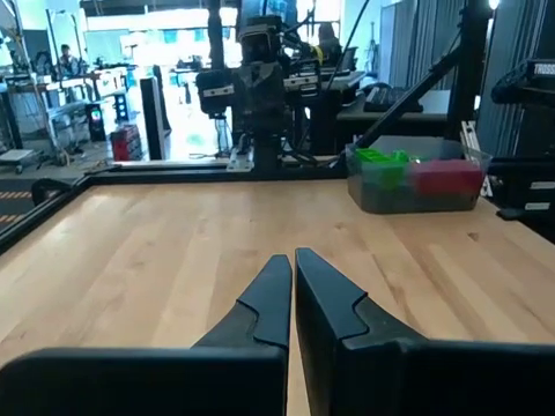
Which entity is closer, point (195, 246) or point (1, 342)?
point (1, 342)

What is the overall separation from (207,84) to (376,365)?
22.43 inches

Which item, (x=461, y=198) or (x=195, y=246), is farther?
(x=461, y=198)

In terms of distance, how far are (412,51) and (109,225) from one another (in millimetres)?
3917

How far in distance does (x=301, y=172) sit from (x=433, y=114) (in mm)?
507

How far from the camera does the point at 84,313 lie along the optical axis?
1.193ft

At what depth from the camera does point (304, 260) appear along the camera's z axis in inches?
3.92

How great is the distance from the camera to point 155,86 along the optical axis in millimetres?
3458

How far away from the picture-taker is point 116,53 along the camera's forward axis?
4177 millimetres

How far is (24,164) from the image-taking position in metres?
4.19

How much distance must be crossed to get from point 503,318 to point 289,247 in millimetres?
239

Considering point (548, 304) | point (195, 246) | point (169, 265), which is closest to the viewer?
point (548, 304)

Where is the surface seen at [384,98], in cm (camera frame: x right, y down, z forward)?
(31.4, -32.3, 113.8)

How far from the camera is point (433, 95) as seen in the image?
102.0cm

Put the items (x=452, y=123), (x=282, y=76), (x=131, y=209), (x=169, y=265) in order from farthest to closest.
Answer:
(x=452, y=123) > (x=131, y=209) > (x=282, y=76) > (x=169, y=265)

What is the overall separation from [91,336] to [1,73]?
4.54 m

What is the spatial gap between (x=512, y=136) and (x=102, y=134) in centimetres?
439.8

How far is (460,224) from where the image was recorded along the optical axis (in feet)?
1.80

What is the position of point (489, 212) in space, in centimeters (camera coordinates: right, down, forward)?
(32.1, 0.6, 59.4)

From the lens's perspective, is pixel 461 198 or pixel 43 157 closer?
pixel 461 198

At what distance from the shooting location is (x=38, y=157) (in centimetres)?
428.4

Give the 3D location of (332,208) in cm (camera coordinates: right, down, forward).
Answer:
(8.7, 0.1, 61.2)

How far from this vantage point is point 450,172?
1.877ft
